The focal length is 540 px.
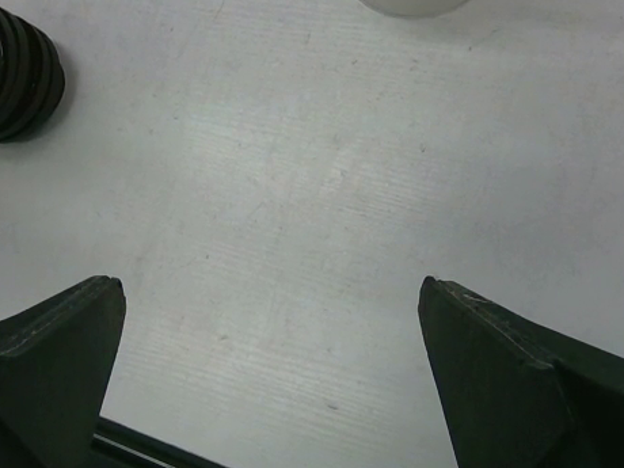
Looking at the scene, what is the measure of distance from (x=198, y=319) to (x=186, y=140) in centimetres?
12.0

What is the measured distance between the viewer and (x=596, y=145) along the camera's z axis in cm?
31.1

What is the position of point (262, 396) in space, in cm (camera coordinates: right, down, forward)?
(-3.1, 10.0, 33.5)

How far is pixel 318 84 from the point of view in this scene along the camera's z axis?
1.121ft

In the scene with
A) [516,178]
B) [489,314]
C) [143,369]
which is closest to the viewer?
[489,314]

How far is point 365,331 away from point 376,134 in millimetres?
120

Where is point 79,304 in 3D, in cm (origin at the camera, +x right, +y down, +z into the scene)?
(-5.1, 1.6, 11.5)

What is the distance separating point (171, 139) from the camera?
35.7 cm

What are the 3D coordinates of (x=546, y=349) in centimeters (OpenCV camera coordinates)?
(3.9, 1.9, 9.4)

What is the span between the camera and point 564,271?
0.310 m

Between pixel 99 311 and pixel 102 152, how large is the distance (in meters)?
0.266

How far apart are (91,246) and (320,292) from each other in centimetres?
16.3

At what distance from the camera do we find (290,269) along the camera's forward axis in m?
0.337

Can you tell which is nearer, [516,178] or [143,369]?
[516,178]

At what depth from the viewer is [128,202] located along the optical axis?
14.15 inches

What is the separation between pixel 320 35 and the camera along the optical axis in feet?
1.127

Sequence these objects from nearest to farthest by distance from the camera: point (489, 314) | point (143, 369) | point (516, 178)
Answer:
point (489, 314)
point (516, 178)
point (143, 369)

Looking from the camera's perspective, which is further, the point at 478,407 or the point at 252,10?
the point at 252,10

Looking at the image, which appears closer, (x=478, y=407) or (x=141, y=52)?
(x=478, y=407)

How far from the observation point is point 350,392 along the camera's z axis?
1.070 feet

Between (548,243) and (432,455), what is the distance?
0.137 meters

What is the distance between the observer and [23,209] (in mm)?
374

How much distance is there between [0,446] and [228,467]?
27.7cm
